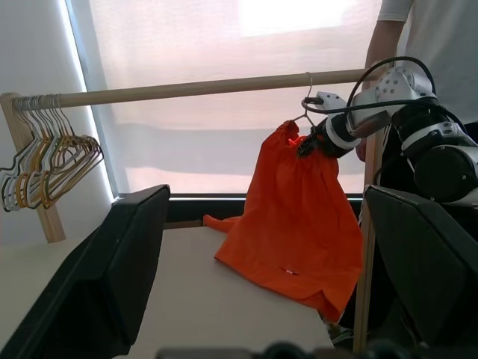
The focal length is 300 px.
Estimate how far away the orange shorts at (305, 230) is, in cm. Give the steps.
Real span ~ 25.9 cm
Endpoints: (249, 185), (358, 273)
Apparent span = sqrt((358 - 249)**2 + (273 - 185)**2) = 140 px
Depth = focal length * real span / apparent span = 300 * 25.9 / 140 = 55.5 cm
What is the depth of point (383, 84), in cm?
39.4
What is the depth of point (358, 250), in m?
0.502
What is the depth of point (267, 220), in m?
0.583
